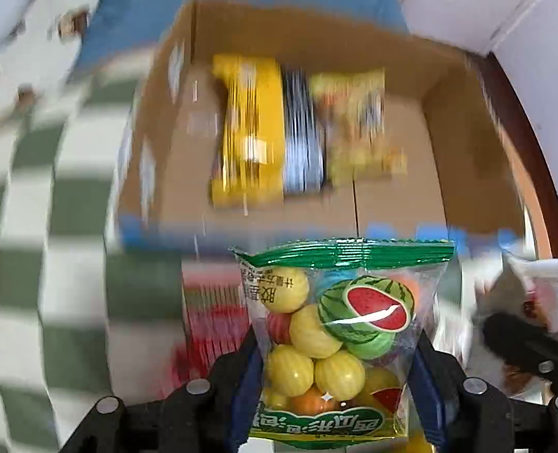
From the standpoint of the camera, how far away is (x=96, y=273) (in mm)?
279

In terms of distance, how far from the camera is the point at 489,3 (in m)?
1.30

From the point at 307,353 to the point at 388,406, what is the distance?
3.5 centimetres

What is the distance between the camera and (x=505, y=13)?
1338 mm

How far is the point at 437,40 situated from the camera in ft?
5.54

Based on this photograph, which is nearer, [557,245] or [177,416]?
[177,416]

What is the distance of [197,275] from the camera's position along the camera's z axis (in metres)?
0.27

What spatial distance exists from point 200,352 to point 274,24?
1.055ft

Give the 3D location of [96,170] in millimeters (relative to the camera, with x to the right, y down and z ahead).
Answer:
(-190, -58, 294)

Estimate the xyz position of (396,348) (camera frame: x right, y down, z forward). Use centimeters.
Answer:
(3.5, 3.8, 9.0)

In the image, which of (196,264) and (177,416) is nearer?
(177,416)

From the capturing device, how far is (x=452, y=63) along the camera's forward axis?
32.2 cm

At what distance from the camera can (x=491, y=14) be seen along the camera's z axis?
137.9 cm

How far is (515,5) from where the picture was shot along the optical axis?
4.087 ft

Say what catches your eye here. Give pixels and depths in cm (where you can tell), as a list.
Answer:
- box [467, 159]: 31.7 cm
- green-and-white checked cloth [46, 253]
- glossy clear-film candy bag [337, 336]

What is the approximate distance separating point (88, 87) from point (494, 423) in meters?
0.43

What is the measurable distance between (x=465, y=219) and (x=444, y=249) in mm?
277

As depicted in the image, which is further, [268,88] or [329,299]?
[268,88]
